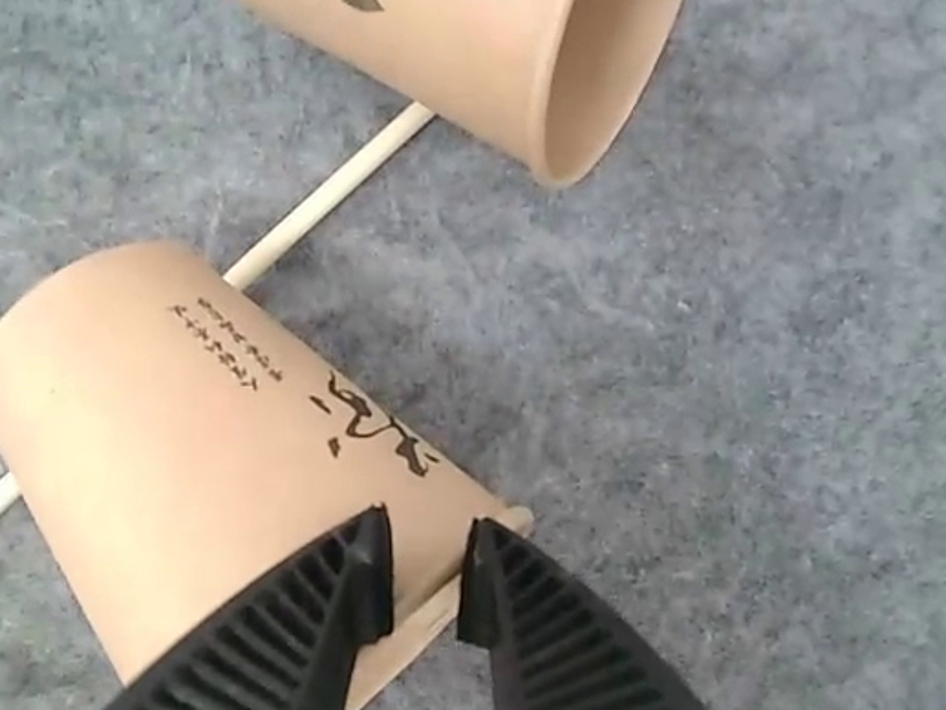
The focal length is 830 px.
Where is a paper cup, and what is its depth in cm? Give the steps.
Pixel: (180, 441)
Opposite edges: (99, 635), (317, 355)
Size in pixels = √((317 - 99)² + (635 - 355)²) = 355 px
Real size ≈ 5.9 cm
Depth = focal length × real size / size in pixels = 830 × 5.9 / 355 = 13.8 cm
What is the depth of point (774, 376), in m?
0.170
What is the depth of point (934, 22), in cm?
17.7
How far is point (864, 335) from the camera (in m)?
0.170
